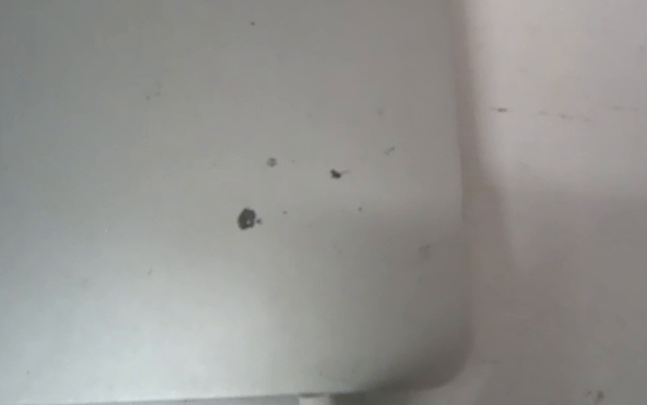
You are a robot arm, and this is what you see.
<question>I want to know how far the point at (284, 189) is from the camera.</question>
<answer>~0.103 meters</answer>
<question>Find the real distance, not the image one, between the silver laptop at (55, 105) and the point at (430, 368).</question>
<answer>~0.097 meters</answer>
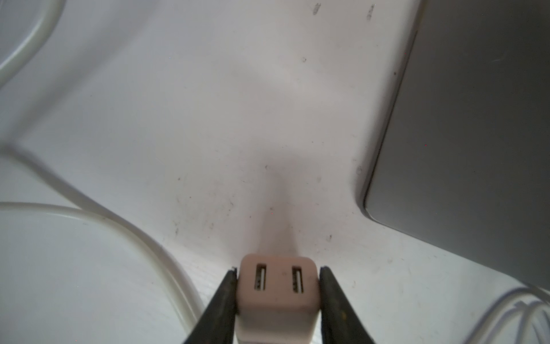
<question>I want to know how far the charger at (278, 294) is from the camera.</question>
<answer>~0.082 meters</answer>
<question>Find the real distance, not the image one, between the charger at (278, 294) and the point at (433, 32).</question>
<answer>~0.176 meters</answer>
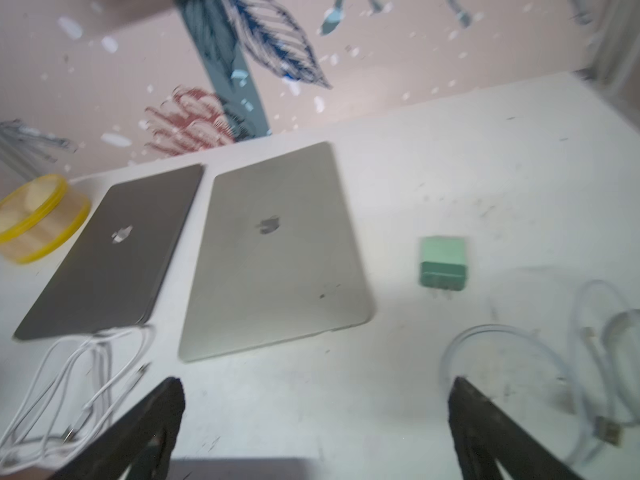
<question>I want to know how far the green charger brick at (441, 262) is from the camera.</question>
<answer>~0.271 meters</answer>
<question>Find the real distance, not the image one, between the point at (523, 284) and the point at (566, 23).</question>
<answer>~0.445 meters</answer>
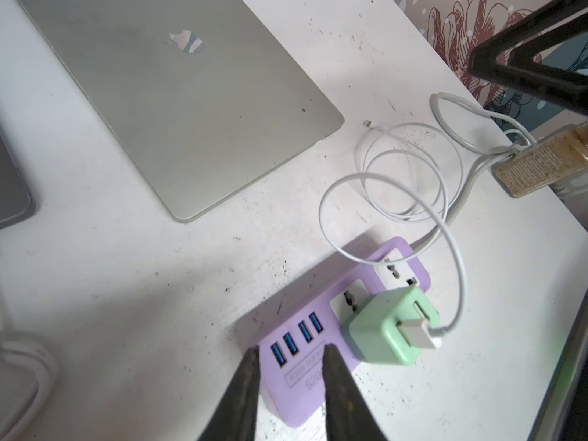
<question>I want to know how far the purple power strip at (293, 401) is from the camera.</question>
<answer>~0.145 meters</answer>
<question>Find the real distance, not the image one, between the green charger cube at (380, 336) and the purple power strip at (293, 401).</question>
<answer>~0.062 meters</answer>
